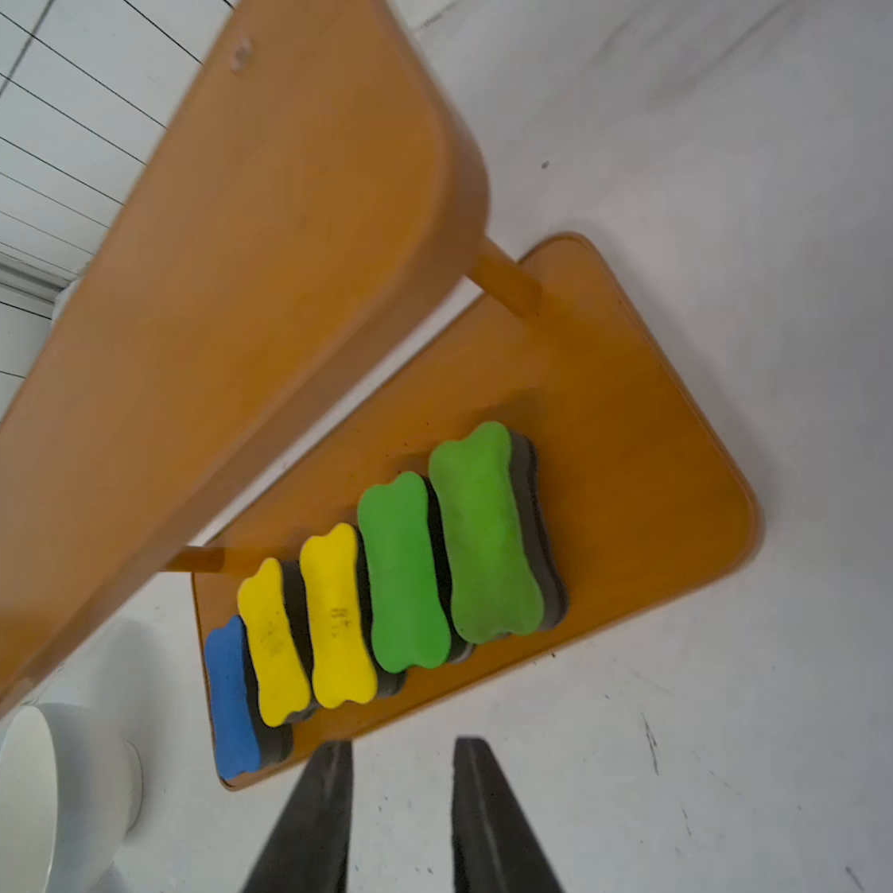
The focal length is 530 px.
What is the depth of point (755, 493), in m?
0.167
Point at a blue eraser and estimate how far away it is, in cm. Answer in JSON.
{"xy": [254, 744], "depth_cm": 25.9}
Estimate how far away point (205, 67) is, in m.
0.135
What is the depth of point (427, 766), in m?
0.227
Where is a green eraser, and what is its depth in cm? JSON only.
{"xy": [508, 588], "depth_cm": 18.2}
